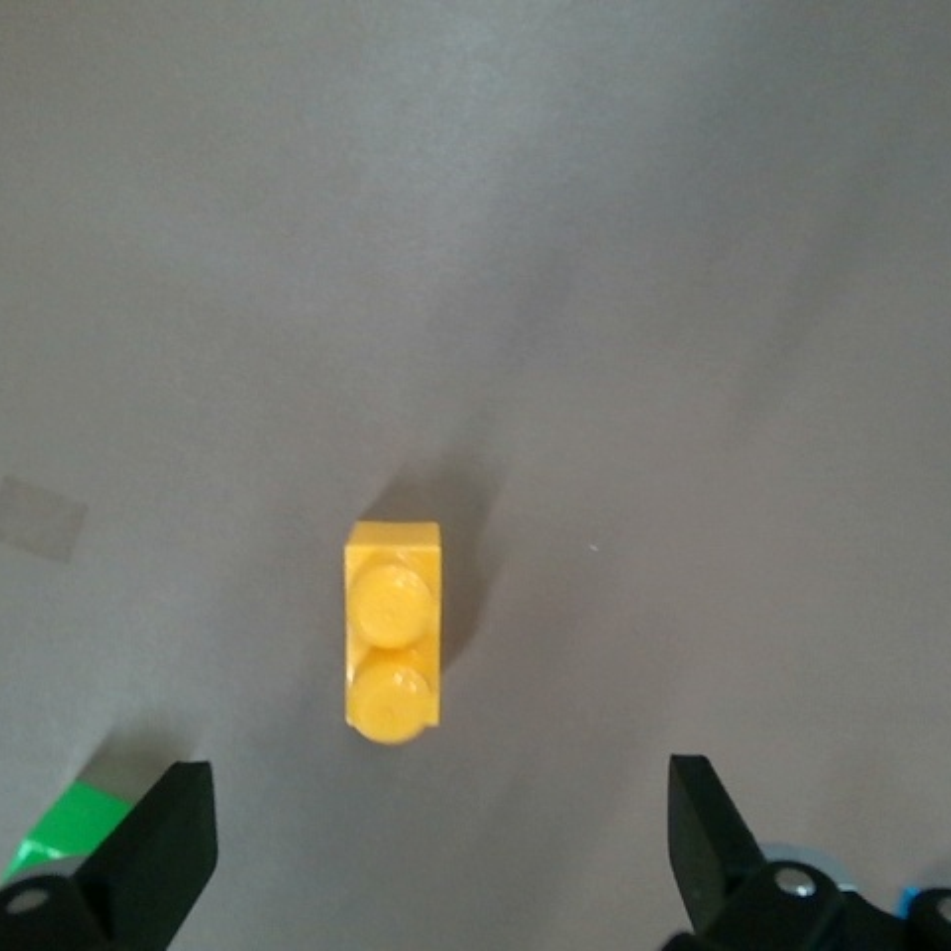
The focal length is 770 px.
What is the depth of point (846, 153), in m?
0.278
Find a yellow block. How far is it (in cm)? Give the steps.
Pixel: (393, 559)
Edges: (347, 633), (438, 633)
Span in the image = 438 - 347 = 91 px
Actual span ~ 2.9 cm
Distance = focal length * actual span / span in the image = 770 * 2.9 / 91 = 24.5 cm
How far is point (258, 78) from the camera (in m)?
0.256
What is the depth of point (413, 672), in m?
0.242
